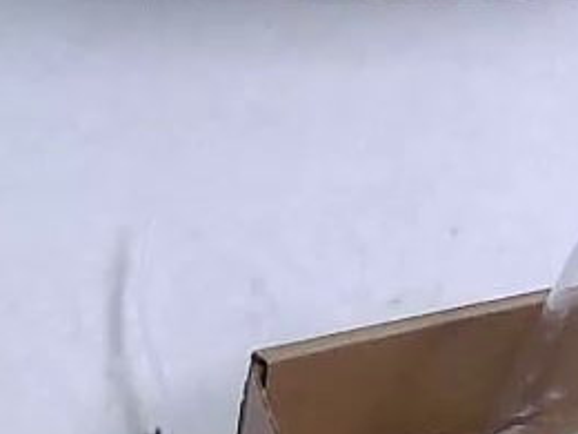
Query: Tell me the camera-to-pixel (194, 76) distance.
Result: 36.4 cm
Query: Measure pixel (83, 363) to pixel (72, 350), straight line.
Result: 0.6 cm
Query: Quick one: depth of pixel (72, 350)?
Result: 27.6 cm
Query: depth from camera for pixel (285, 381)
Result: 23.1 cm
